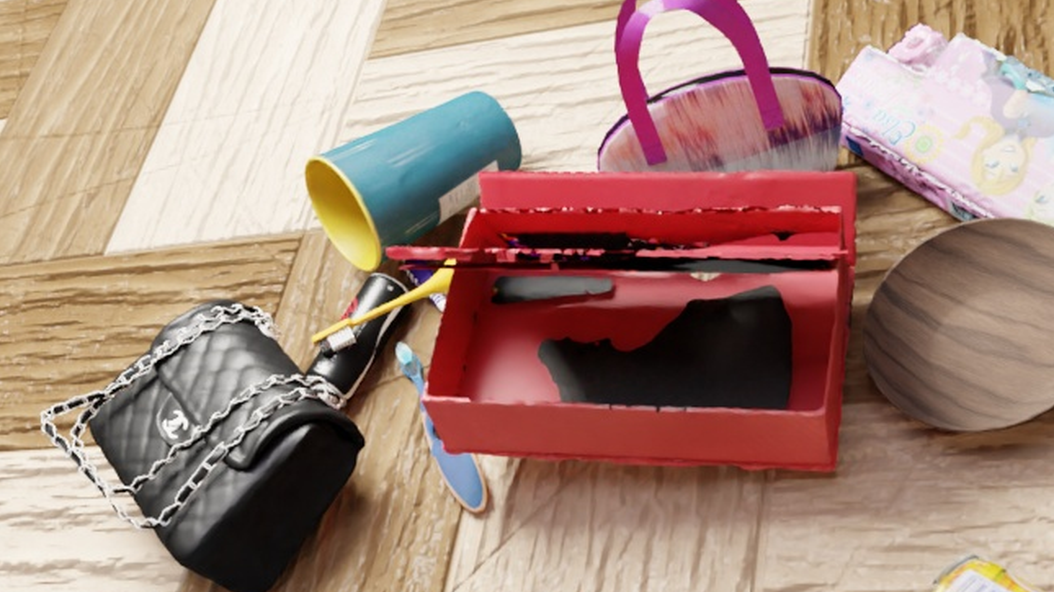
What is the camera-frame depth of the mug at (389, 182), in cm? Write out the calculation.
Edges: (314, 215), (498, 139)
True size across the line of sight ≈ 12.4 cm
Size in pixels = sqrt((498 - 314)^2 + (215 - 139)^2) = 199 px
Focal length ≈ 1500 px
Depth = focal length * true size / size in pixels = 1500 * 12.4 / 199 = 93.5 cm
